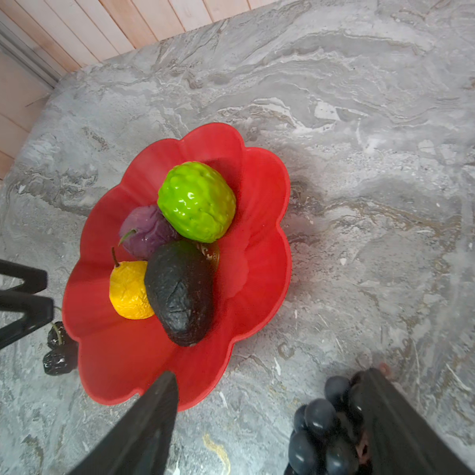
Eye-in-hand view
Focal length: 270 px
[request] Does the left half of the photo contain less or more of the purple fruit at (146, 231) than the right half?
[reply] more
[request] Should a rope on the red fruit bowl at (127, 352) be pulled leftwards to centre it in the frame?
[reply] no
